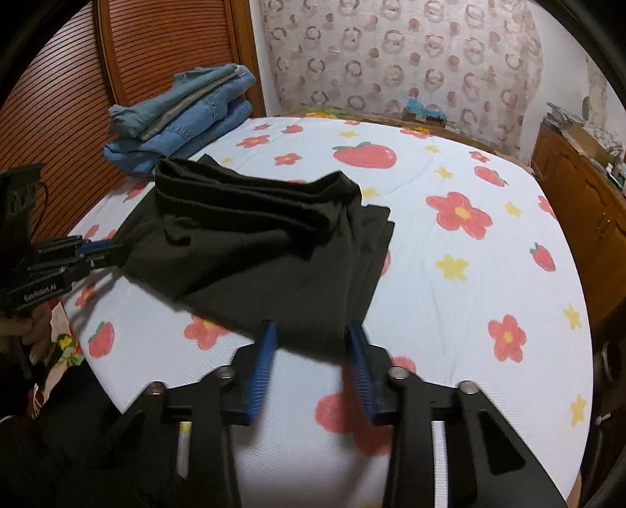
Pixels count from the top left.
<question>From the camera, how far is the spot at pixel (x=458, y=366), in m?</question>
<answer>I'd say 0.118 metres.</answer>
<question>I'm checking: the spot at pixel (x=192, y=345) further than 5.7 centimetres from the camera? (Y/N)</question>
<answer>Y.</answer>
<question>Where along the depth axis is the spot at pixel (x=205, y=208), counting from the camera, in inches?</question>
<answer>That's 6.6 inches.</answer>
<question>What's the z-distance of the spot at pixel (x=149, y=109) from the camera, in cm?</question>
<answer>25.0 centimetres or so.</answer>
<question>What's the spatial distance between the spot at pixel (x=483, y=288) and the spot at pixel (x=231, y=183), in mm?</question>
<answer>approx 208 millimetres</answer>
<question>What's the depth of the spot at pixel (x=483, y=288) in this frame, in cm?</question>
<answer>Looks like 14.8 centimetres.</answer>
